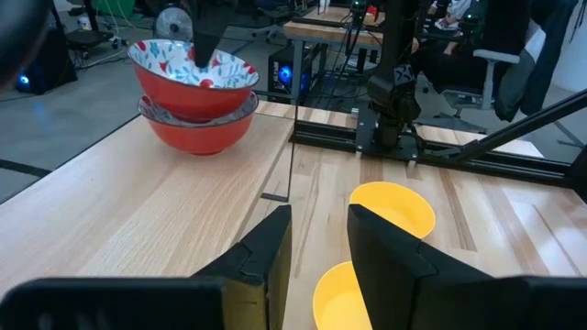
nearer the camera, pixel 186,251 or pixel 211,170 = pixel 186,251
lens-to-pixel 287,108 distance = 0.784 m
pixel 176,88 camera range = 0.259 m
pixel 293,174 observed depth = 0.552 m
